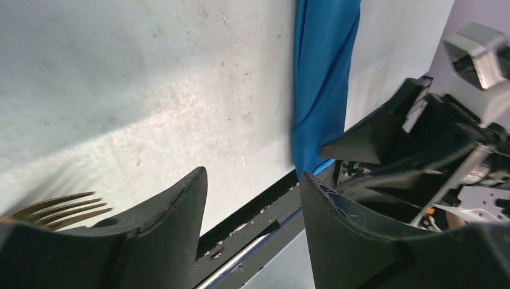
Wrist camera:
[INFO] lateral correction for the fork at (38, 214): Left
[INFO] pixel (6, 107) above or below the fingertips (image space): Above
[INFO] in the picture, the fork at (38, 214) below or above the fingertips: Below
